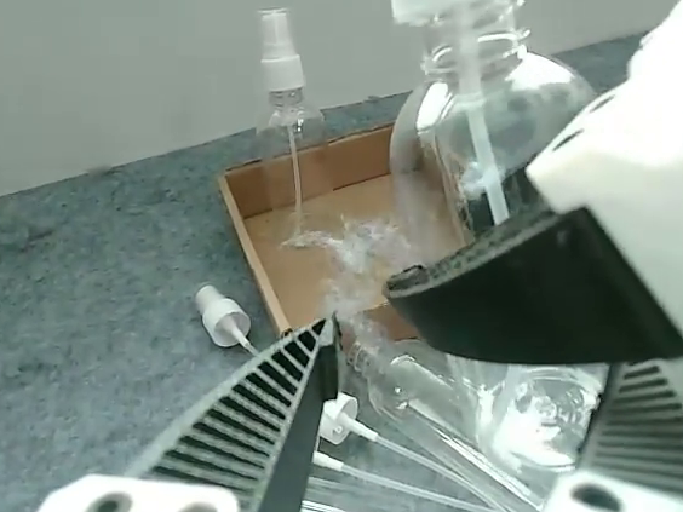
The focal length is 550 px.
Input: Find the distance between the spot at pixel column 19, row 95 and the camera.
Output: 20.2 inches
Input: Quick one: the spot at pixel column 328, row 472 nearer the lens than the spot at pixel column 196, row 32? (Y/N)
Output: Y
Input: Using depth, how far is the spot at pixel column 615, row 30 from the spot at pixel column 154, row 188?
Output: 25.0 inches
